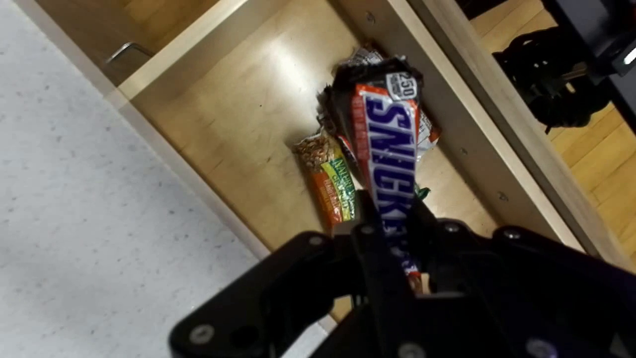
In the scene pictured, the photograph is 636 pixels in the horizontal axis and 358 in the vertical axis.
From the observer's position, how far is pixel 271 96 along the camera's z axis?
0.36 m

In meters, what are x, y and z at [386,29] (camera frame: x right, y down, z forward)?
(0.057, -0.126, 0.314)

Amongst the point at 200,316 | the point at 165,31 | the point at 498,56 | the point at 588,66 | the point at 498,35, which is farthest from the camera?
the point at 498,35

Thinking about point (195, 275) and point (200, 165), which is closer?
point (195, 275)

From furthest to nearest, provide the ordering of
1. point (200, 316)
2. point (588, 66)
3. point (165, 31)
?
1. point (165, 31)
2. point (588, 66)
3. point (200, 316)

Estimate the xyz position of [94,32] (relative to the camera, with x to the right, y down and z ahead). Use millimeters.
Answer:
(-275, -172, 439)

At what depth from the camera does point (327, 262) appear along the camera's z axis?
11.8cm

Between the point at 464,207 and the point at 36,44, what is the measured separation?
0.39 m

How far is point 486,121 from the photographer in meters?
0.30

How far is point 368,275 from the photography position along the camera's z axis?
0.312 feet

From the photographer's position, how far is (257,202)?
14.79 inches

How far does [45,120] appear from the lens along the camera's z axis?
0.20 metres

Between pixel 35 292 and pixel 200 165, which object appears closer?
pixel 35 292

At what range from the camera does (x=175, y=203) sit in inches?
8.47

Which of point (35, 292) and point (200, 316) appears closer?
point (200, 316)

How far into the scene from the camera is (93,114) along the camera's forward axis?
203 mm

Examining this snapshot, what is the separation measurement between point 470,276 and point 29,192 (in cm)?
23.1

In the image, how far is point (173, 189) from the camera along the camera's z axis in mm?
214

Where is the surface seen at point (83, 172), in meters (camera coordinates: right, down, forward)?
(-0.135, -0.001, 0.206)

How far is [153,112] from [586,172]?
4.350 feet

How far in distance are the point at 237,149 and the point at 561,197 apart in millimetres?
294

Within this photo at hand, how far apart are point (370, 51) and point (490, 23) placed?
0.97m

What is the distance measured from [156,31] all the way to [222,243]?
975 millimetres
